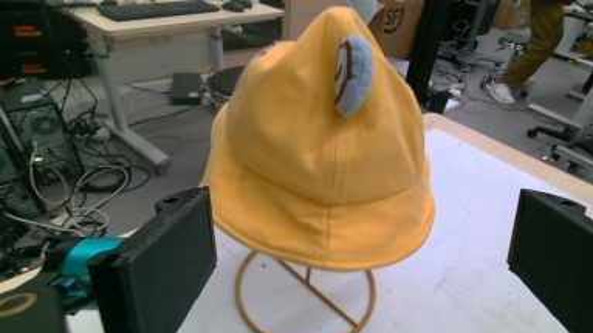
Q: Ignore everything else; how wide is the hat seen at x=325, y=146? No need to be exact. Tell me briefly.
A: From the image, the width of the hat seen at x=325, y=146 is estimated at 15 centimeters.
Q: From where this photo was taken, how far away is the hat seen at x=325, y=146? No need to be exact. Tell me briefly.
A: The camera sees the hat seen at x=325, y=146 at a depth of 20 centimeters.
